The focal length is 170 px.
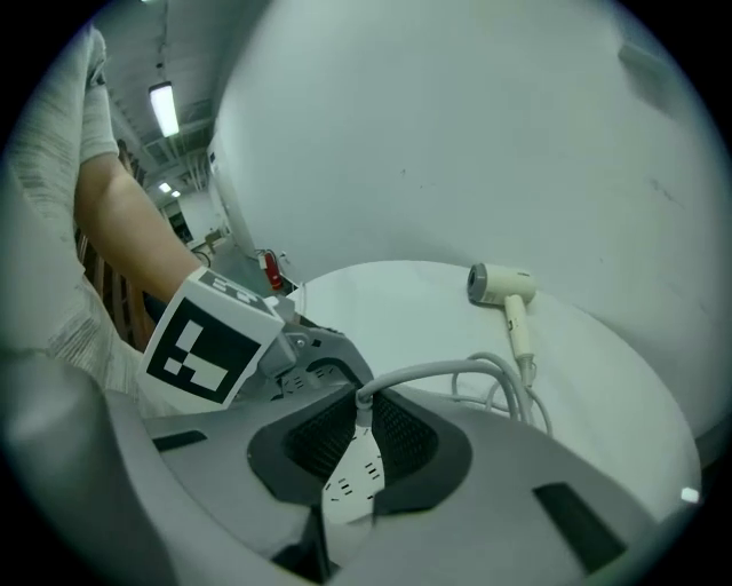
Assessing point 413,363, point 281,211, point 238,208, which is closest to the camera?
point 413,363

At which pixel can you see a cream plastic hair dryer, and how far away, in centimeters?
(501, 286), 25.1 centimeters

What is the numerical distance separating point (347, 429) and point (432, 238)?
0.47 metres

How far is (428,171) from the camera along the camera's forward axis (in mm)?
354

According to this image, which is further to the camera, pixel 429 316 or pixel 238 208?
pixel 238 208

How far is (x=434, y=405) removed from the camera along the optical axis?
72 millimetres

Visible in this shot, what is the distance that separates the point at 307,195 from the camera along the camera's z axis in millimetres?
725

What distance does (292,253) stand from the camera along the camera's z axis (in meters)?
1.18

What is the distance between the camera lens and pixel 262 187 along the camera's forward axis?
1006 mm

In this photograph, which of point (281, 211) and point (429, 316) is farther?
point (281, 211)

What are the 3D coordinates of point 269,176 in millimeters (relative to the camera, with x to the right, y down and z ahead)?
(-615, -741, 875)

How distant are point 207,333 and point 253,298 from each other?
0.04 meters

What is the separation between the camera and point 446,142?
0.29 m

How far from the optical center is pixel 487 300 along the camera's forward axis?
275 mm

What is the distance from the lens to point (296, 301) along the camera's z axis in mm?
367

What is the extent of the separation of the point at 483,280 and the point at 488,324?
0.247ft

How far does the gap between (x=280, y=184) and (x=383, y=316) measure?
39.35 inches

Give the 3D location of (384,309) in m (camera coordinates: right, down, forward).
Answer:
(0.033, 0.028, 0.321)
